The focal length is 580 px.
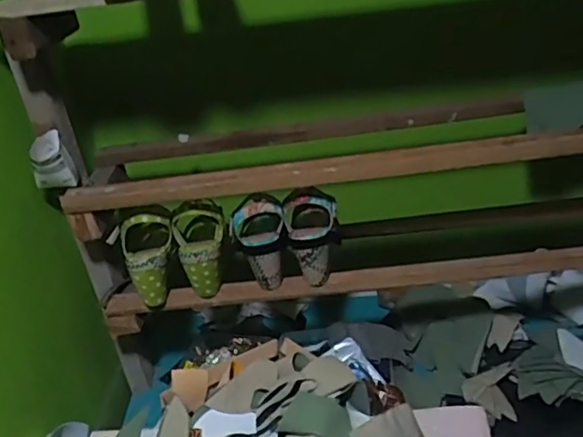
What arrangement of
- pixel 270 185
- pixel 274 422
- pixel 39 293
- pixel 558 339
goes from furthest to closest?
pixel 558 339
pixel 39 293
pixel 270 185
pixel 274 422

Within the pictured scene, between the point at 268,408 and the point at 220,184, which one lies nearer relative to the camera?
the point at 268,408

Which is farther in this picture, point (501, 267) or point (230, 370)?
point (501, 267)

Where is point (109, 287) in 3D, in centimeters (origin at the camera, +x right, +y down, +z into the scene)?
(-31.8, 12.1, 101.3)

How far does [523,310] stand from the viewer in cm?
119.2

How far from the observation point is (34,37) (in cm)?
74.4

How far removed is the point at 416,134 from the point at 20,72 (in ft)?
2.02

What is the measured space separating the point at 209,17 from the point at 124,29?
16.6 cm

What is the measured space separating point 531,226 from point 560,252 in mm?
206

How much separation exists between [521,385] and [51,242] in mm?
816

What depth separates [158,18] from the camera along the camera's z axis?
3.415 feet

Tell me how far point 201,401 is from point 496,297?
683 millimetres

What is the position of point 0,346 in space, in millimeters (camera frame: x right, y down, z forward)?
(-404, 178, 803)

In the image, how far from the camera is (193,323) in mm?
1260

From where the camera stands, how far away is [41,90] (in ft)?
2.74

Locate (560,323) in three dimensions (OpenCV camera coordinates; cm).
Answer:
(51.5, 20.2, 112.7)

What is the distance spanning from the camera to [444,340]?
107.6 centimetres

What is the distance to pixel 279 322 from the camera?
1259 mm

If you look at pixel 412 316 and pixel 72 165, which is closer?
pixel 72 165

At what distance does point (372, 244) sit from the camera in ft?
3.62

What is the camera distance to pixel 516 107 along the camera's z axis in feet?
3.16

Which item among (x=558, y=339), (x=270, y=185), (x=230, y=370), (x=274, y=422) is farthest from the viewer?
(x=558, y=339)

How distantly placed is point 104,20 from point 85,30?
0.05m
